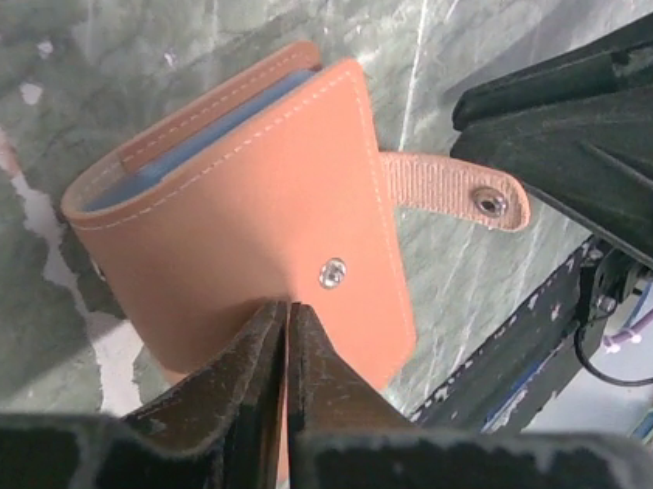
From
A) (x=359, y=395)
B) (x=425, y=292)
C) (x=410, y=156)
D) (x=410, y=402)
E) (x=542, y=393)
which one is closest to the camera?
(x=359, y=395)

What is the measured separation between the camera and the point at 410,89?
194mm

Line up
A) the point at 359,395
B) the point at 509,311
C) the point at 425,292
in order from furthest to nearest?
the point at 509,311 → the point at 425,292 → the point at 359,395

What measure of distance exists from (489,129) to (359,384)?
113mm

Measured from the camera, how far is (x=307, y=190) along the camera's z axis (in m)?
0.143

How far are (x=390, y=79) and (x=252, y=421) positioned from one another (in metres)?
0.133

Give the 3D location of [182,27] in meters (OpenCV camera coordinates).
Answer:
(-0.031, -0.047, 0.131)

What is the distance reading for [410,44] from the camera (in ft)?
0.612

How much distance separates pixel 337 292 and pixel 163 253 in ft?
0.186

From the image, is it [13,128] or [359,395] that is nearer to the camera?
[359,395]

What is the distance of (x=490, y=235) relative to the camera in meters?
0.272

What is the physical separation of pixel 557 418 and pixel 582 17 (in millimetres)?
306

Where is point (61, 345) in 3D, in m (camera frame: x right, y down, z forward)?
(-0.061, 0.023, 0.137)

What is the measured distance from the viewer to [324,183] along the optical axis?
147 millimetres

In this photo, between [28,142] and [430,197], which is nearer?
[28,142]

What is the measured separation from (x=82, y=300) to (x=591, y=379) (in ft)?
1.482

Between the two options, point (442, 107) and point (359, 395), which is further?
point (442, 107)

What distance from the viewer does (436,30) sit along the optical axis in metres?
0.193

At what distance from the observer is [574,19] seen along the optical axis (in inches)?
10.09

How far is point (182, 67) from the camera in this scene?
13.4cm

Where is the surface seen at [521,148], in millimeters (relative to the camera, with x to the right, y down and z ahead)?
(58, -28, 181)

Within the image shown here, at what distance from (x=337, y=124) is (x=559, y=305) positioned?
0.269m

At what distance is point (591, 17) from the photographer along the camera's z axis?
266 mm
